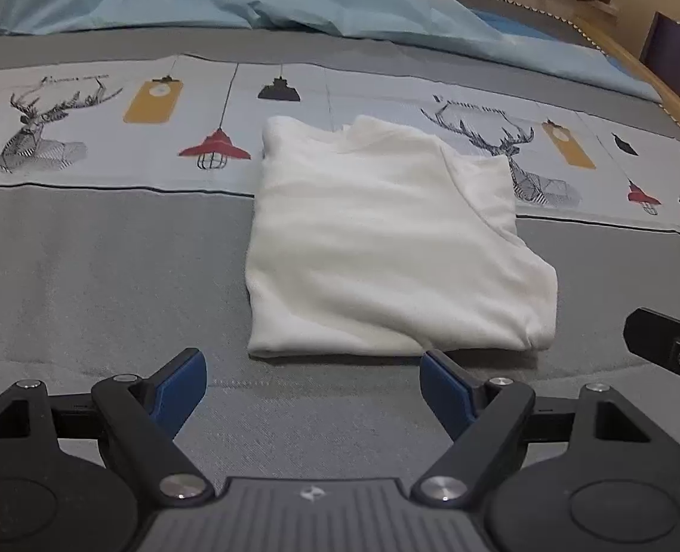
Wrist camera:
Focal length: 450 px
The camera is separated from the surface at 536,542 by 1.9 inches.
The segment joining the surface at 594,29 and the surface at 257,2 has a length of 48.6 inches.
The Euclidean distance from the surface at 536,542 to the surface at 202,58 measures 29.2 inches.
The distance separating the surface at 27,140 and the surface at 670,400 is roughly 31.1 inches.
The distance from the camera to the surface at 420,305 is 13.2 inches.
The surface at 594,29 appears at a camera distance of 47.9 inches.
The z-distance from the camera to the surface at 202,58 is 24.8 inches.
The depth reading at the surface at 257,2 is 28.4 inches.
